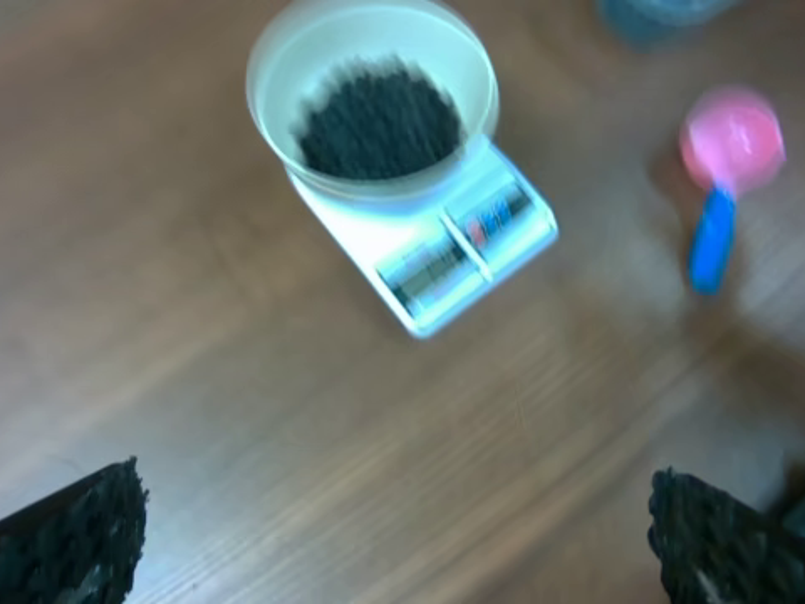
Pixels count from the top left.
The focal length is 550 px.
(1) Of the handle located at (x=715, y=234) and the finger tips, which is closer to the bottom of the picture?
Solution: The finger tips are closer to the bottom edge than the handle located at (x=715, y=234).
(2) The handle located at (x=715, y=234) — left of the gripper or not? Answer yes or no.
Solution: no
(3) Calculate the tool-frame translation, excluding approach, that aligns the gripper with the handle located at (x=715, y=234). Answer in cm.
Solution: Shift 24.6 cm to the right and 7.0 cm down.
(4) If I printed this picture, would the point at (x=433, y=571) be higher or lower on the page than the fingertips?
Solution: The point at (x=433, y=571) is lower in the picture.
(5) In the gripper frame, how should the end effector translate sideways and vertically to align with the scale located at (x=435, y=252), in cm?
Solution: The sideways and vertical offset from the gripper's axis to the scale located at (x=435, y=252) is 1.9 cm to the right and 7.9 cm down.
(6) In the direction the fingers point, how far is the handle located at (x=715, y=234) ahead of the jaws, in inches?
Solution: Around 13.6 in forward.
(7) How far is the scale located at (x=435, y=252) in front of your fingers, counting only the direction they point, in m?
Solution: About 0.326 m.
